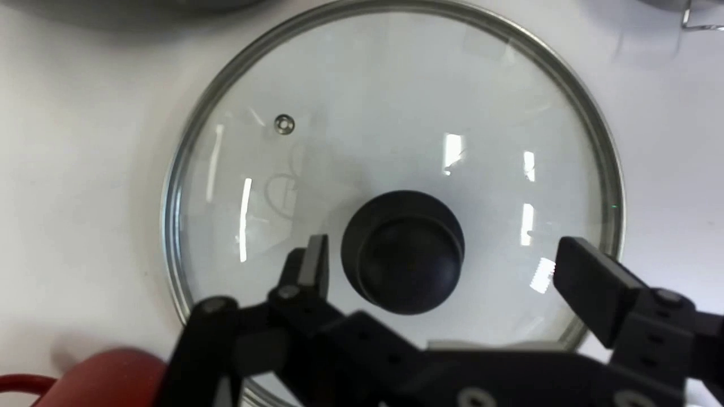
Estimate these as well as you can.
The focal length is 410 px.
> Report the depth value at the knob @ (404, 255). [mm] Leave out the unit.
193
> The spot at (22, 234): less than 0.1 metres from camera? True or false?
False
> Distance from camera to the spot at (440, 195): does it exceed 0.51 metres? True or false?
False
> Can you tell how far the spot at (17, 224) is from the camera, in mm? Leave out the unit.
230
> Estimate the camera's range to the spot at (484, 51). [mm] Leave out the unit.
226
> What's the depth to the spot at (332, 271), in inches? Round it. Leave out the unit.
10
